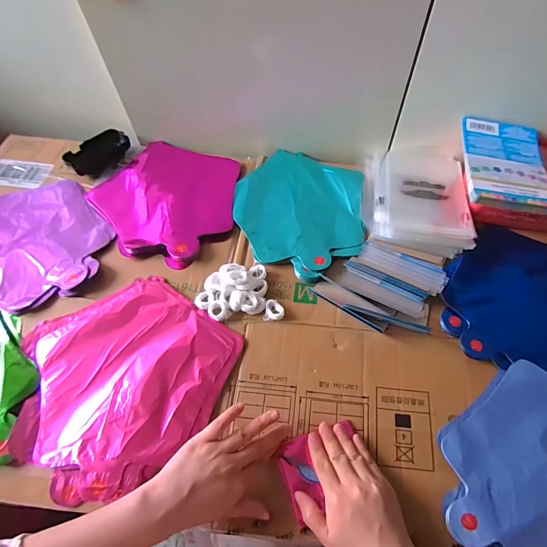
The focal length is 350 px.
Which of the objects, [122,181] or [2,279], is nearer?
[2,279]

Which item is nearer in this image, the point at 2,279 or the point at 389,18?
the point at 2,279

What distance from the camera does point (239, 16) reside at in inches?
23.48

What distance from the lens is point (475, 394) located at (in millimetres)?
404

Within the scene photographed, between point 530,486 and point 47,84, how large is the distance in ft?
4.78

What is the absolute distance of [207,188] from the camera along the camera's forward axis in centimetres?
60.6

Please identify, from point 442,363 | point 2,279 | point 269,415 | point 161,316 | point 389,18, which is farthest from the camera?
point 389,18

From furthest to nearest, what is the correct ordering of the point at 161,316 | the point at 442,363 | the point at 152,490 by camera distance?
the point at 161,316 > the point at 442,363 > the point at 152,490

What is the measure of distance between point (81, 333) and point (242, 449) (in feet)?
0.90

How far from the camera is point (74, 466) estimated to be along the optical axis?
0.38 metres

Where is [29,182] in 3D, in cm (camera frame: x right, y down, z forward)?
(-42.5, -15.1, 65.4)

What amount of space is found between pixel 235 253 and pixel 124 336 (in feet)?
0.64

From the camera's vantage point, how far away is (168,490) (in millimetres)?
312

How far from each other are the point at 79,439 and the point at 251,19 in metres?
0.65

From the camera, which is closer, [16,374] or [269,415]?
[269,415]

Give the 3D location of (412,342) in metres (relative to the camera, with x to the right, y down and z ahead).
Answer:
(0.187, 0.094, 0.446)

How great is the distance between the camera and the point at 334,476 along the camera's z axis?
34.0 cm

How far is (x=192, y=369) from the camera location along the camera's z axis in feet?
1.41

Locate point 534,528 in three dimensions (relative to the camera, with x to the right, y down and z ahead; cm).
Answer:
(27.2, 26.6, 31.8)

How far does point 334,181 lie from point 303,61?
0.692ft

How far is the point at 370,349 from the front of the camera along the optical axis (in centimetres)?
44.3

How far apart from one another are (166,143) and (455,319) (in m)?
0.59

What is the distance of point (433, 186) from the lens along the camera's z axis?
57.4 cm
